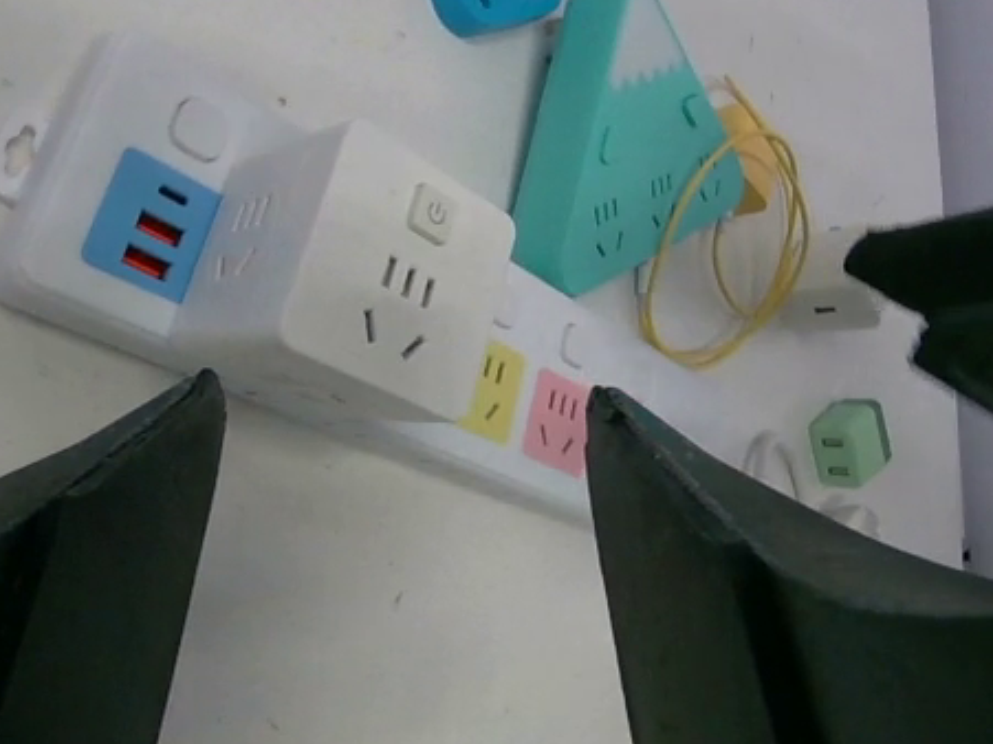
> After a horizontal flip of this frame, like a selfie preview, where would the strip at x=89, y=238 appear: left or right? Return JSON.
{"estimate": "right"}
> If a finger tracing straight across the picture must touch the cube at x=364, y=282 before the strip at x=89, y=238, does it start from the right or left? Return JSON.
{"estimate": "right"}
